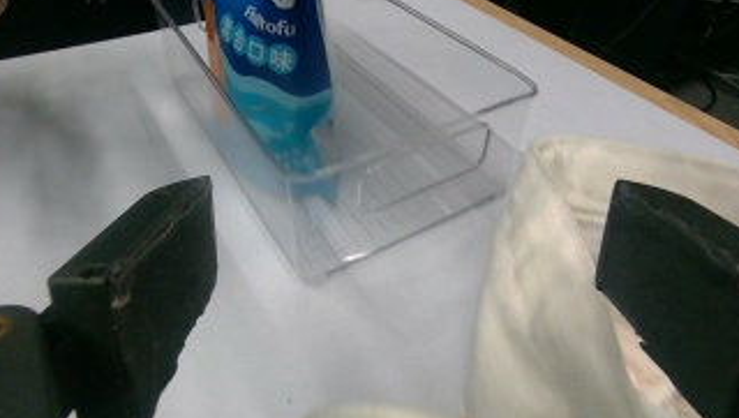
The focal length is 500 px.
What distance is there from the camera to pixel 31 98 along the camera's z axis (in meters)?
0.397

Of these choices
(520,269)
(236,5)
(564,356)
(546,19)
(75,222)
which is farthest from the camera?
(546,19)

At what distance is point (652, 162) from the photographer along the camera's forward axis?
17.7 centimetres

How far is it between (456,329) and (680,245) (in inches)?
7.45

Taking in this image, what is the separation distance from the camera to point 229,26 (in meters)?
0.256

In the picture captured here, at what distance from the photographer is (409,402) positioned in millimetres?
230

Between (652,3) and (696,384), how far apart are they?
1.566 metres

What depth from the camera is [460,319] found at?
0.261m

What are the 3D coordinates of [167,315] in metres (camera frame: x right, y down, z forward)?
(-0.031, 0.016, 0.077)

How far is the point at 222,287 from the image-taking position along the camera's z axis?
0.271 meters

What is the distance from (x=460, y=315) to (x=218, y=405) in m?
0.125

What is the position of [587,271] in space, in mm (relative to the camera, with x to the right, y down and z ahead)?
(60, 17, 140)

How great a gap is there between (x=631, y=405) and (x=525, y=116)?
7.87 inches

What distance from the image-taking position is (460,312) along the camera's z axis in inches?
10.40

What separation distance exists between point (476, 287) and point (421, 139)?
0.088 meters

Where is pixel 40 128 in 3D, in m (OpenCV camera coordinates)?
(-0.249, -0.061, 0.369)

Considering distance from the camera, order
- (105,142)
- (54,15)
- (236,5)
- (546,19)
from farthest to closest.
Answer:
(546,19), (54,15), (105,142), (236,5)

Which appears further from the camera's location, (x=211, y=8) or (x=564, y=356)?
(x=211, y=8)

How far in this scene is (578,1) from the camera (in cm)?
147.0

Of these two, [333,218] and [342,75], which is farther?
[342,75]

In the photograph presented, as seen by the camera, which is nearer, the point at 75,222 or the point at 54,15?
the point at 75,222

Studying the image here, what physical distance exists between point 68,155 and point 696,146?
45.9 cm

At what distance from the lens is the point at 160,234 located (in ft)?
0.242
